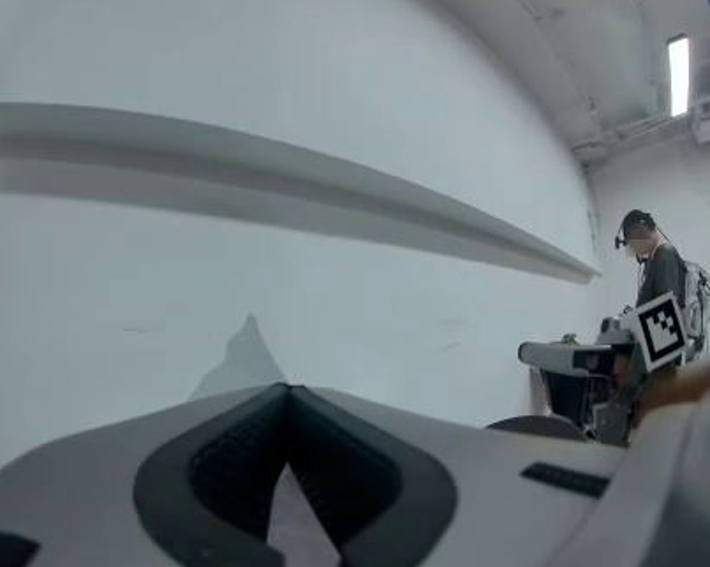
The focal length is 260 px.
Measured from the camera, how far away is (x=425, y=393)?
100.2 centimetres

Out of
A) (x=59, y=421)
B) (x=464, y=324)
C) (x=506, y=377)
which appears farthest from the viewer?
(x=506, y=377)

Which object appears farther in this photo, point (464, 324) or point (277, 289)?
point (464, 324)

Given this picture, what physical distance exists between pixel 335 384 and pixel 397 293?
0.370 metres

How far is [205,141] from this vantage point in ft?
1.594

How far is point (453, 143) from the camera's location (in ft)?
3.255

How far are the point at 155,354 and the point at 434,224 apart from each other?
3.500 feet

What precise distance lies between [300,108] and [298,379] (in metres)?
0.708

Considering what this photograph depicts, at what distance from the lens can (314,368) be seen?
0.727m

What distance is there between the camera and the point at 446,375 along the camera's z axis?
3.561 ft

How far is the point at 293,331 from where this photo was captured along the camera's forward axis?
695mm

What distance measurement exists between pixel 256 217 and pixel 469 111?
3.850 ft

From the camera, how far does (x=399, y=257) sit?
0.956m

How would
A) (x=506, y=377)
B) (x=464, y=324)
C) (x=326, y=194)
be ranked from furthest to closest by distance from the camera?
(x=506, y=377) > (x=464, y=324) > (x=326, y=194)

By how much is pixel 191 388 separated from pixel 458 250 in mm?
1140

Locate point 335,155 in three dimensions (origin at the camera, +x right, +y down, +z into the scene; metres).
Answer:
(-0.037, -0.317, 0.621)

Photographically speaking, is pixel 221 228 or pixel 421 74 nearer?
pixel 221 228

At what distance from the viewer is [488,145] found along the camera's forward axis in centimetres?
121.7

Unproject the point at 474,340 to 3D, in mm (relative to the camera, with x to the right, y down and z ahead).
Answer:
(551, 262, 1229)

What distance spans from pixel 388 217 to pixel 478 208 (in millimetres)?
386

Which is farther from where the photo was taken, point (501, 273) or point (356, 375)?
point (501, 273)

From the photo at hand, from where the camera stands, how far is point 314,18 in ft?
2.079

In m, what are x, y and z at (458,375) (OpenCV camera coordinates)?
(0.452, 0.392, 1.140)
